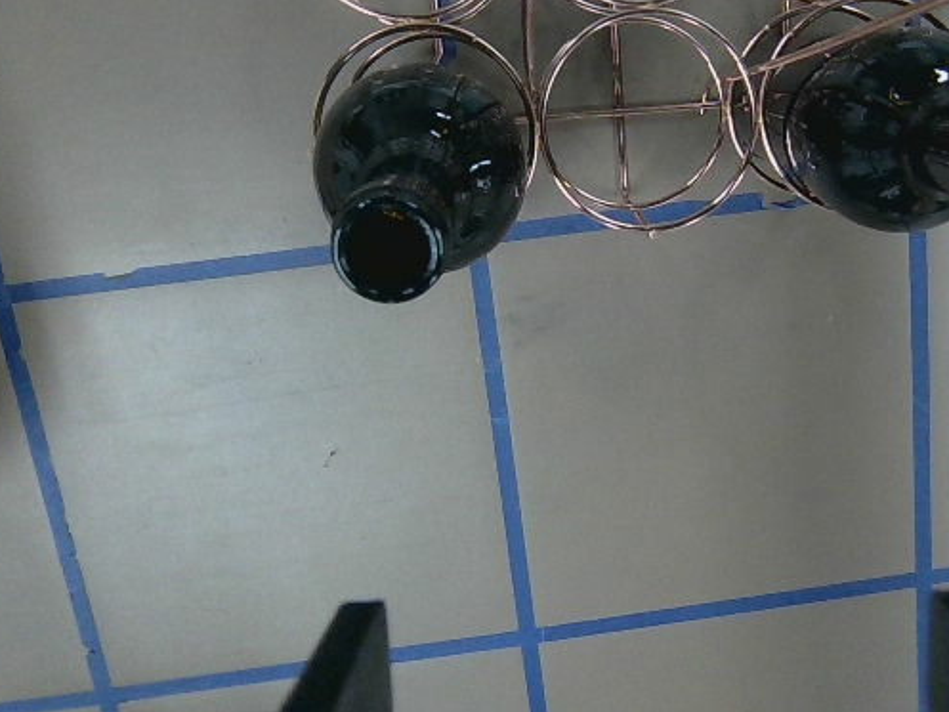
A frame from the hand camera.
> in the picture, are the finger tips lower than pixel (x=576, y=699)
no
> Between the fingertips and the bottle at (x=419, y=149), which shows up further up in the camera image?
the bottle at (x=419, y=149)
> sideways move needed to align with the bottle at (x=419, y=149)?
left: 6.1 cm
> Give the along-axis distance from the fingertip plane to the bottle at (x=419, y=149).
roughly 10.4 cm
